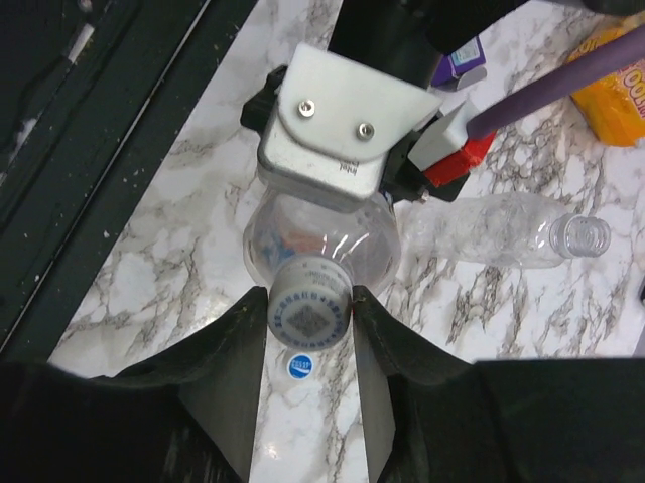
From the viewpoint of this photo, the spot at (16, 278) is 330mm away.
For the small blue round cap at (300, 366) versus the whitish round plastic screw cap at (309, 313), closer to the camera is the whitish round plastic screw cap.
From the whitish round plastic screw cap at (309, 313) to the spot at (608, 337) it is 617mm.
